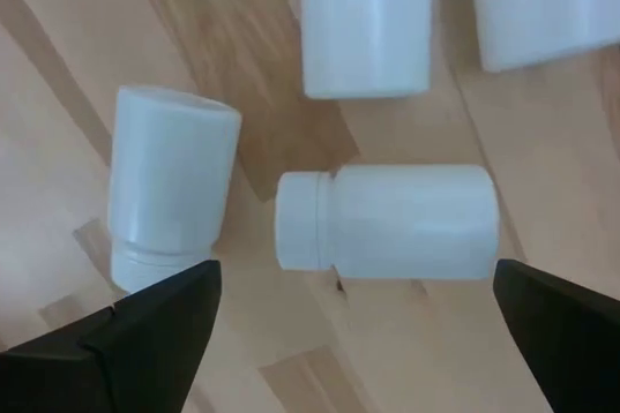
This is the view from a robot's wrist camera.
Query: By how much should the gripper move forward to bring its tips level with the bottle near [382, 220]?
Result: approx. 14 mm
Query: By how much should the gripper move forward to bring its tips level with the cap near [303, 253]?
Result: approx. 16 mm
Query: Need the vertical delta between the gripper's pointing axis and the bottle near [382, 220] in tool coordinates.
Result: up: 11 mm
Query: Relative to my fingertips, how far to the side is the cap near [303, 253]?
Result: left: 18 mm
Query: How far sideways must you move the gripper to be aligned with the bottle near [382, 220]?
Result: right: 8 mm
